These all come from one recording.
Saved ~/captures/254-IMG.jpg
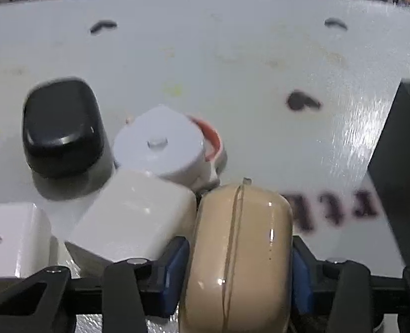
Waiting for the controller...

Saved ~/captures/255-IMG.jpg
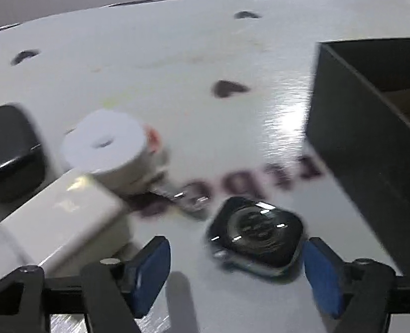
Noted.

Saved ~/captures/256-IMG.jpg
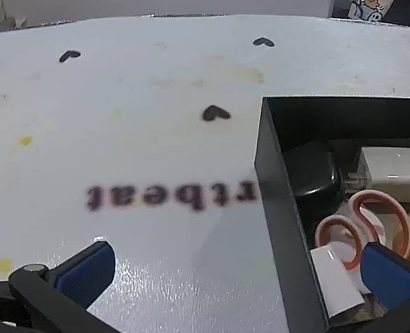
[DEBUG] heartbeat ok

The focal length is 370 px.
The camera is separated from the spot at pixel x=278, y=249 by 23.3 cm.
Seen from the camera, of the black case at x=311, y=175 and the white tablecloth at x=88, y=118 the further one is the white tablecloth.
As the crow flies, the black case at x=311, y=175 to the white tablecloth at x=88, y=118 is 22.3 cm.
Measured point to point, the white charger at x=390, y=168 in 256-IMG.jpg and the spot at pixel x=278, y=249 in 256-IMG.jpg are 11.6 cm apart.
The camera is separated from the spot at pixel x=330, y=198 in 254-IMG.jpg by 20.8 cm.
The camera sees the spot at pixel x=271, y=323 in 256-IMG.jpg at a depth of 21.4 cm.
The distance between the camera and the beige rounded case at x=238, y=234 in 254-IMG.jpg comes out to 12.6 cm.
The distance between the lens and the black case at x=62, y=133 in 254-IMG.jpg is 19.8 cm.
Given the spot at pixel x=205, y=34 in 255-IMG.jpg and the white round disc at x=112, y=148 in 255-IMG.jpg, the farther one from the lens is the spot at pixel x=205, y=34 in 255-IMG.jpg.
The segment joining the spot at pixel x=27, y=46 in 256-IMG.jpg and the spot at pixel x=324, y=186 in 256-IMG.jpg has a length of 44.8 cm.
